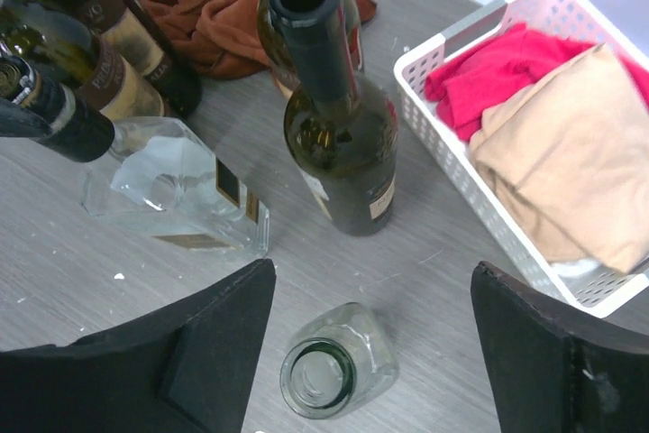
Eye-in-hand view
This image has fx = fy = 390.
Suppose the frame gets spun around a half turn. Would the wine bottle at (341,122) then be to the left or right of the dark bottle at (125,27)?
Left
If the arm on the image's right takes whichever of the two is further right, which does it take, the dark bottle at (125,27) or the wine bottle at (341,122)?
The wine bottle
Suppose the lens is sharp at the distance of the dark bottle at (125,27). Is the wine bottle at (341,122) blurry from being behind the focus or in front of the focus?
In front of the focus
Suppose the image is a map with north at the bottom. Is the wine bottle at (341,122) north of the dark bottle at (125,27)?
Yes
